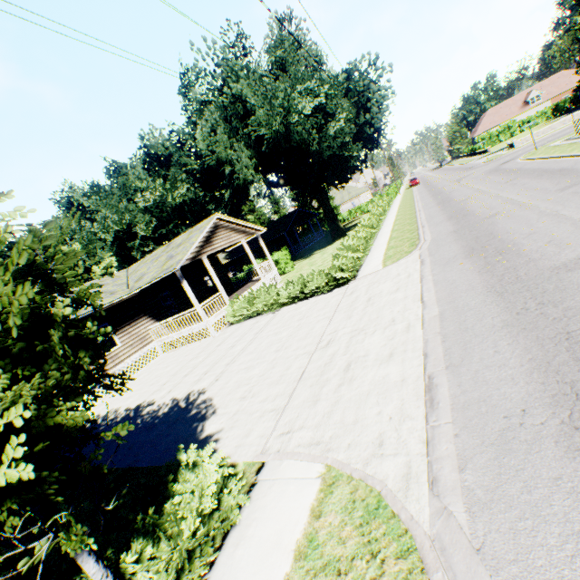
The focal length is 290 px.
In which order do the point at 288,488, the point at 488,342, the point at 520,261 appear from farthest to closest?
the point at 520,261 > the point at 488,342 > the point at 288,488

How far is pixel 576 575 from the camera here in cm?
245

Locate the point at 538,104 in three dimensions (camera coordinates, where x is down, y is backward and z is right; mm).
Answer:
(-42098, -65875, 56508)

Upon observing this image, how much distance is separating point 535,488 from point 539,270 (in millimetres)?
6015

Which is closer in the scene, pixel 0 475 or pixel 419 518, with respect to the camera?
pixel 0 475

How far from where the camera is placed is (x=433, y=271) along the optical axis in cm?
1044

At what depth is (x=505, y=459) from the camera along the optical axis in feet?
11.6

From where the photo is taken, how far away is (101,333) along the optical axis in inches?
131

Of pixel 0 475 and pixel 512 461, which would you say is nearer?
pixel 0 475

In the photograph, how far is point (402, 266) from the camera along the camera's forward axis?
495 inches

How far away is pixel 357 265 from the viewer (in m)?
15.7

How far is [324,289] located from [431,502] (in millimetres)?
11584

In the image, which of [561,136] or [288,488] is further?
[561,136]

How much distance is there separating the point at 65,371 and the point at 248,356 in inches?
328

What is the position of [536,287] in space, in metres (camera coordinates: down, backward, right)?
(-0.05, -6.58, 5.61)

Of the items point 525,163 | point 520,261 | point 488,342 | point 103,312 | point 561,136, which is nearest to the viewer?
point 103,312

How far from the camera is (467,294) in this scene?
25.6 ft

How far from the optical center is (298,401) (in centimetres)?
679

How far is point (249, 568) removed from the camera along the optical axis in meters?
3.68

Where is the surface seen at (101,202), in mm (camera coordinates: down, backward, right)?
(-13165, -43656, -28445)

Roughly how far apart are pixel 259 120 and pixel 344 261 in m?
15.3

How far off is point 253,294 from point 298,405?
36.2ft

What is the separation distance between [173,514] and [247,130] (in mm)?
28192
